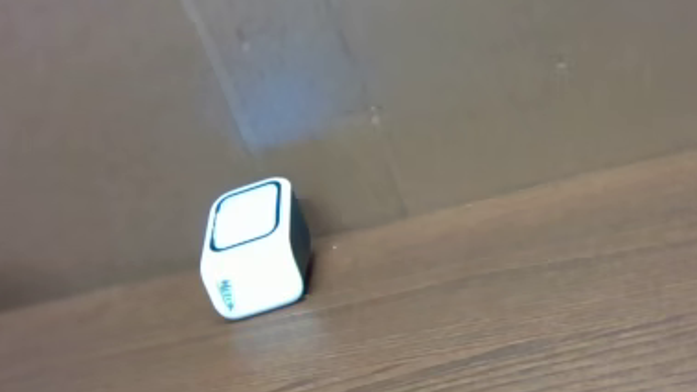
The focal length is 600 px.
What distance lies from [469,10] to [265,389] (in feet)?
1.231

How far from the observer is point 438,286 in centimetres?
49.8

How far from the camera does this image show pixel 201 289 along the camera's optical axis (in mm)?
683

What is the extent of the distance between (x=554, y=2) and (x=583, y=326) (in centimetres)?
30.2

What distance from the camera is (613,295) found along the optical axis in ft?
1.293

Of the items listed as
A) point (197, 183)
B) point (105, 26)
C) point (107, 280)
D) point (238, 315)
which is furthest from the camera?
point (107, 280)

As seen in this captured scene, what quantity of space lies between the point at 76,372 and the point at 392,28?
0.454 metres

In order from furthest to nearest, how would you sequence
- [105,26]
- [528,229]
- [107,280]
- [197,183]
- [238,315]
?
[107,280] → [197,183] → [105,26] → [238,315] → [528,229]

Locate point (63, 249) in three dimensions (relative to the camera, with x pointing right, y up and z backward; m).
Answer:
(-0.364, -0.071, -0.819)

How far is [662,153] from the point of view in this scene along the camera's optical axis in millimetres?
554

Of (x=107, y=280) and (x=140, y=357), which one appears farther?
(x=107, y=280)

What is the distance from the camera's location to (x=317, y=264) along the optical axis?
0.631 m

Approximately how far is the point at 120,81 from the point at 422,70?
329mm

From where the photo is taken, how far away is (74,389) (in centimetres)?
57.7

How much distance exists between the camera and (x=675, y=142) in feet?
1.792

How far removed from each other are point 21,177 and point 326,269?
423 millimetres

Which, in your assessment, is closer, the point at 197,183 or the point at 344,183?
the point at 344,183

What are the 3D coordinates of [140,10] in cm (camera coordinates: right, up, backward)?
(-20.5, 18.5, -64.1)

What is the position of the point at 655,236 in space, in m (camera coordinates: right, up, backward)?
(0.240, -0.031, -0.439)

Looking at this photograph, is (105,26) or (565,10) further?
(105,26)

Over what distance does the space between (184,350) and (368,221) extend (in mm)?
236

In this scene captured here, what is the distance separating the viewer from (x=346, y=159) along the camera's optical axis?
25.65 inches

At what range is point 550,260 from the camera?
1.533ft
